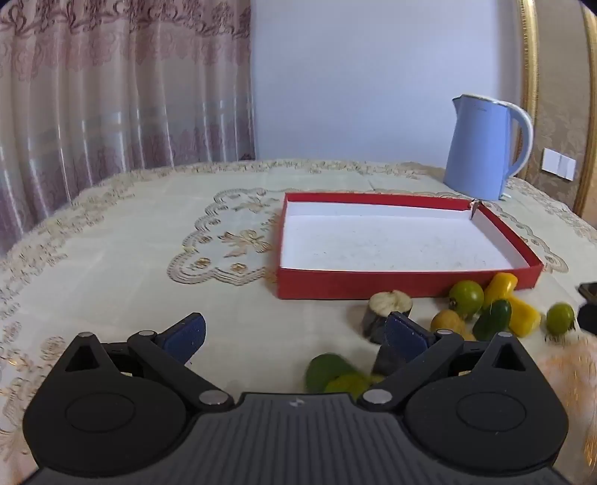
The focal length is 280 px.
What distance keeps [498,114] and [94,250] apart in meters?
0.768

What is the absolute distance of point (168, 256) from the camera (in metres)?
0.310

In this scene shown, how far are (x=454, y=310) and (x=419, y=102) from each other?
1.129 meters

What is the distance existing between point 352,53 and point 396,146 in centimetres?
47.6

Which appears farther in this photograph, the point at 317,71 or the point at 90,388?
the point at 317,71

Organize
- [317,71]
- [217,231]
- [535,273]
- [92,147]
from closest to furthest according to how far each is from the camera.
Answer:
[535,273] → [217,231] → [92,147] → [317,71]

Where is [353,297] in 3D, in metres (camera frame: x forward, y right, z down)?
(0.245, 0.051, 0.044)

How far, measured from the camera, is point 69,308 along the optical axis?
0.714 feet

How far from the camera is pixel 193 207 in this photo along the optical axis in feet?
1.407

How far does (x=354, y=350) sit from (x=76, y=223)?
0.490 m

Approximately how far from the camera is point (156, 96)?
80.1 cm

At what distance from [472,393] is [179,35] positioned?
1.179 meters

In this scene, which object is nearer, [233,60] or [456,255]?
[456,255]

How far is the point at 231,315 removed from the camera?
0.232 meters

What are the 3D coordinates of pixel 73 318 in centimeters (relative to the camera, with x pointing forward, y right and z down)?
(20.8, -22.4, 7.0)

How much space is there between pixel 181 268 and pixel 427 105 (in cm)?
119.6

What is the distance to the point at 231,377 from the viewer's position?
179mm

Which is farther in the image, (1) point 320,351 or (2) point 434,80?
(2) point 434,80

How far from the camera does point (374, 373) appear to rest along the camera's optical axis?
0.569 ft

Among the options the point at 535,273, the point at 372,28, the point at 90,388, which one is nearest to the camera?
the point at 90,388

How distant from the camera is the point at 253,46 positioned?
1.103m

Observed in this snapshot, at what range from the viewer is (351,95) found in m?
1.107

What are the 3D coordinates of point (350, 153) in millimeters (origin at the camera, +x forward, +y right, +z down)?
(1250, 254, -447)
